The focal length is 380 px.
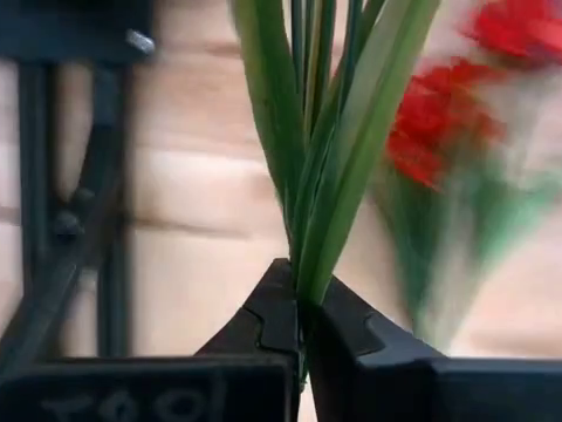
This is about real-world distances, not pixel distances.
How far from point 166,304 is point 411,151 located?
0.197 meters

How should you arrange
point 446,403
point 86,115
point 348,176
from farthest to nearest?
point 86,115
point 348,176
point 446,403

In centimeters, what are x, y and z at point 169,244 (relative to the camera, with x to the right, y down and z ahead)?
(-7.9, 2.4, 26.5)

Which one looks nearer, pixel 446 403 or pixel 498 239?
pixel 446 403

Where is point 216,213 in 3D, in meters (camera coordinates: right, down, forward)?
(-0.045, 0.002, 0.261)

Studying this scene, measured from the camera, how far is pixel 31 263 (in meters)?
0.248

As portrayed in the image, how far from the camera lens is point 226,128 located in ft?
0.835

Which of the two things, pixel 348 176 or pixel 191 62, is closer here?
pixel 348 176

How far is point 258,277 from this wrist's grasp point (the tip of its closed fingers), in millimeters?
160

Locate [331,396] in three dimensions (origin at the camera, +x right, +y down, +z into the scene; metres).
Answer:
(0.009, 0.035, 0.071)

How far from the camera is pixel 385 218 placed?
25.6 centimetres

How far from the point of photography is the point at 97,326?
263 millimetres

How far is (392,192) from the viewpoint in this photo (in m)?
0.252

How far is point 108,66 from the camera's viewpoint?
0.235 m

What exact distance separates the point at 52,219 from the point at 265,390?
25.8 cm

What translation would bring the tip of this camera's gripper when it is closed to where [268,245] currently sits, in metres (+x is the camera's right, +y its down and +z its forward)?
(-0.014, 0.004, 0.153)

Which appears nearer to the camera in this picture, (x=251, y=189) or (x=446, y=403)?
(x=446, y=403)

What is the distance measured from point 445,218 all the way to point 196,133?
0.176 m

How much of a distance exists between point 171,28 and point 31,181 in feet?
0.448

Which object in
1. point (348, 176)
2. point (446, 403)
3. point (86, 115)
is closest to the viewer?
point (446, 403)

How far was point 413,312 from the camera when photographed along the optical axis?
26.3cm

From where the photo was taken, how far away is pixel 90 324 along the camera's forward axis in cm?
26.2

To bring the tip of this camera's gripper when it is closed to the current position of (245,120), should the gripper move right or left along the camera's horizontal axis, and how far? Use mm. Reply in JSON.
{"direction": "left", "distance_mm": 30}

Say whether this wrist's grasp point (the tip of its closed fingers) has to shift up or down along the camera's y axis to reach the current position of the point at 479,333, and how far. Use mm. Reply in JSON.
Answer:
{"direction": "down", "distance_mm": 64}

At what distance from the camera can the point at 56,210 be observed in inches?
9.65

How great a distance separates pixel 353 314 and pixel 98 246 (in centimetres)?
21.7

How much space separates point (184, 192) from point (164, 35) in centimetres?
10.5
